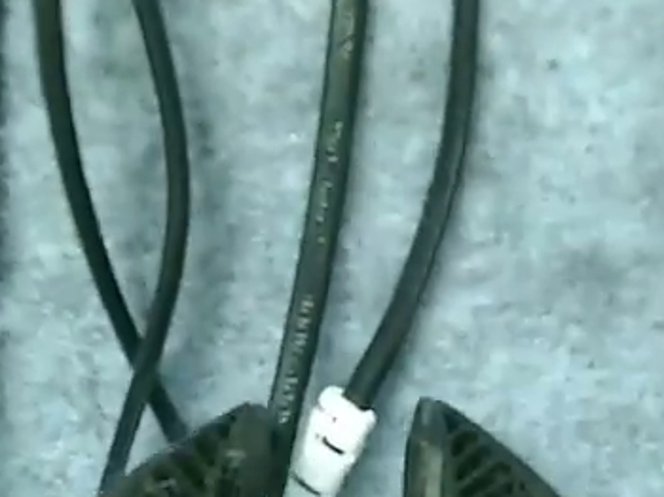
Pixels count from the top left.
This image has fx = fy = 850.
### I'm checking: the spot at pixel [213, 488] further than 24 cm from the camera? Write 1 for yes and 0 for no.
0

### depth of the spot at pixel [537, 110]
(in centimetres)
Roughly 11.8 cm from the viewpoint.

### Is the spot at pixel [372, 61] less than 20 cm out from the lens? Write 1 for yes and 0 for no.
1

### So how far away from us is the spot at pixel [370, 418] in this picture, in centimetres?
It's roughly 12.9 cm from the lens.

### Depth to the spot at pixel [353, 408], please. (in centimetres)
I'd estimate 12.8 cm.

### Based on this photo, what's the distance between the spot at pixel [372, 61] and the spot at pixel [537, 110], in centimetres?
Roughly 2.4 cm.

